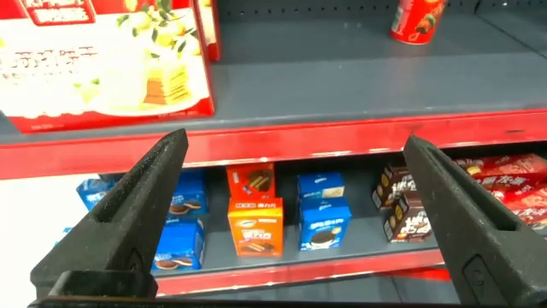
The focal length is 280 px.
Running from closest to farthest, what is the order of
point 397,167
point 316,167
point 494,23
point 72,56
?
point 72,56 → point 494,23 → point 397,167 → point 316,167

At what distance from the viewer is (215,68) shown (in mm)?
385

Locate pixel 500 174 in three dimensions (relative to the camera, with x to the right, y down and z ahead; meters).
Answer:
(0.534, 0.043, 0.642)

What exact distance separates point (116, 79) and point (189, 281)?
47.6 cm

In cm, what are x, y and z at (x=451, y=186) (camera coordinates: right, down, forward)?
(6.1, 1.0, 9.3)

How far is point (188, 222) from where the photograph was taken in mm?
593

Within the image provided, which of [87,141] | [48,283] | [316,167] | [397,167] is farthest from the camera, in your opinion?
[316,167]

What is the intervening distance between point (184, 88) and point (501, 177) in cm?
73.2

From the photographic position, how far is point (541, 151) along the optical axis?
691mm

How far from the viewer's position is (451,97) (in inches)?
13.28

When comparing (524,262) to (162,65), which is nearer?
(524,262)

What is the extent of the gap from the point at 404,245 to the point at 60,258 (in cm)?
69.8

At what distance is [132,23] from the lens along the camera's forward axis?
22.7 cm

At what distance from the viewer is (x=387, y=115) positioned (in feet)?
1.033

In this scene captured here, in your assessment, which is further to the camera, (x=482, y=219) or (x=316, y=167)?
(x=316, y=167)

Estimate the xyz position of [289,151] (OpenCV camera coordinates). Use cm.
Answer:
(2.2, -0.6, 31.1)

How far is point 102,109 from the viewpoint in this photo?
280 millimetres

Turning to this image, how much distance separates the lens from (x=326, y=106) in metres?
0.321

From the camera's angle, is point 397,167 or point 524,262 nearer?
point 524,262

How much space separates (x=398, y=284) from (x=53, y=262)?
1054 mm

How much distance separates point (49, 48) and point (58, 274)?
24.2 centimetres

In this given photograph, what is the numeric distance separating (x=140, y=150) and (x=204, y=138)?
0.069 m

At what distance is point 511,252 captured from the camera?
0.070 m
